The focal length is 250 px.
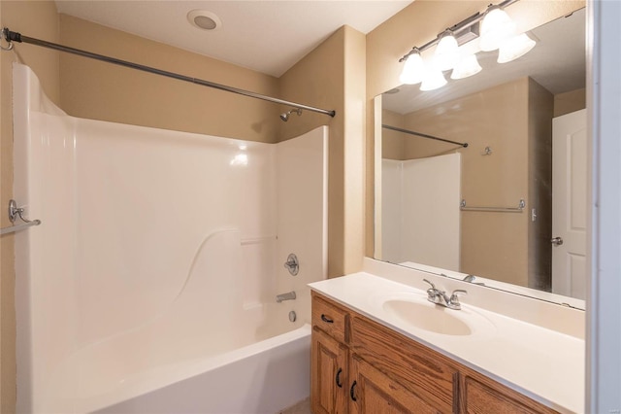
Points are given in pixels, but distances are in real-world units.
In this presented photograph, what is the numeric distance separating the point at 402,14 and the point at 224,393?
2369mm

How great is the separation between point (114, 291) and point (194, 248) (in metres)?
0.56

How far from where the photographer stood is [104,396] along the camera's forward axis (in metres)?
1.09

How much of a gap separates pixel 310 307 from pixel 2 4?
210cm

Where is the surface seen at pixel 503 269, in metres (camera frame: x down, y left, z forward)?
(0.29, -0.88, 1.16)

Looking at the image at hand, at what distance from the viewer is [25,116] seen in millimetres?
1064

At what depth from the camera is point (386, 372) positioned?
104 cm

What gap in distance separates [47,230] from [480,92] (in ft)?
7.48

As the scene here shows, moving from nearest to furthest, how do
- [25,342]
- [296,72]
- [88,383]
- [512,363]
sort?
[512,363] → [25,342] → [88,383] → [296,72]

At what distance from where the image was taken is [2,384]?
896 millimetres

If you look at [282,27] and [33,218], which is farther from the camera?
[282,27]

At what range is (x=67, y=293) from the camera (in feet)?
4.92

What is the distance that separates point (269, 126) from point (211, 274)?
55.9 inches

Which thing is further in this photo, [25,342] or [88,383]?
[88,383]

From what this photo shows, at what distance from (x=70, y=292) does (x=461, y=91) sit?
8.27 ft

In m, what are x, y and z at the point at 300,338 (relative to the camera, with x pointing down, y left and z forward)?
(0.81, 0.06, 1.57)

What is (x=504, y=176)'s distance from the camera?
1.17m

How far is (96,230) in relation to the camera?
1.68m

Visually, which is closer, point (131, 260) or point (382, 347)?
point (382, 347)

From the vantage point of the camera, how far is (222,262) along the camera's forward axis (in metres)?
2.09

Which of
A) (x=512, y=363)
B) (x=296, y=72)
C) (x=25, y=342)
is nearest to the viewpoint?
(x=512, y=363)

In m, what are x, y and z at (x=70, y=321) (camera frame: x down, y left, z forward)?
(0.69, 1.45, 1.54)

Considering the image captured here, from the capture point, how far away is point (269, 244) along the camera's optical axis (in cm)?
232
